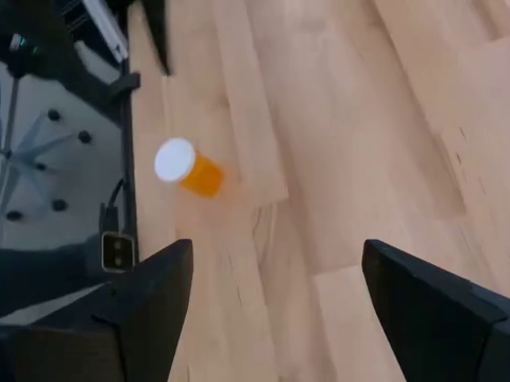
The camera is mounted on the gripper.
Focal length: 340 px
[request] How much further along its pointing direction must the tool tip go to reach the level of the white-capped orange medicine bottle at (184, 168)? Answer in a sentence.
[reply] The gripper's remaining advance to be level with the white-capped orange medicine bottle at (184, 168) is 21.9 centimetres.
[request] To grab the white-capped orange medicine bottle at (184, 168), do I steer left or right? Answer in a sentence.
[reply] The white-capped orange medicine bottle at (184, 168) is positioned to the gripper's left.
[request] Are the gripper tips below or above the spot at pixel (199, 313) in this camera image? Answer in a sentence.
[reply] In the camera image, the gripper tips are above the spot at pixel (199, 313).
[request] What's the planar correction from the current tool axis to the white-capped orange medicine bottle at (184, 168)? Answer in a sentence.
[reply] To center the white-capped orange medicine bottle at (184, 168) on the tool axis, the gripper moves 7.3 centimetres to the left and 3.6 centimetres down.
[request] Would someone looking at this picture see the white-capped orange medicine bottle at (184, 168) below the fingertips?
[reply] No.
